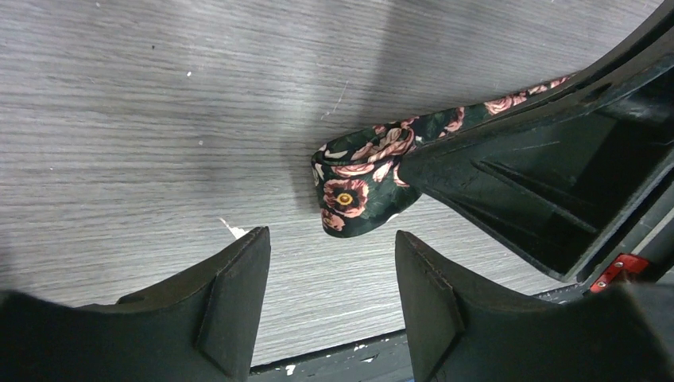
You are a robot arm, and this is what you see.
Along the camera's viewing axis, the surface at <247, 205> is 179 millimeters out.
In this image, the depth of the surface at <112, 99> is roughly 136 millimeters.
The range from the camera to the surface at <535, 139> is 120 millimeters.
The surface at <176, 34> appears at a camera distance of 138 millimeters.
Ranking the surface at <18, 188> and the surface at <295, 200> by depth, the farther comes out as the surface at <295, 200>.
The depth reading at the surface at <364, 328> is 258 millimeters.
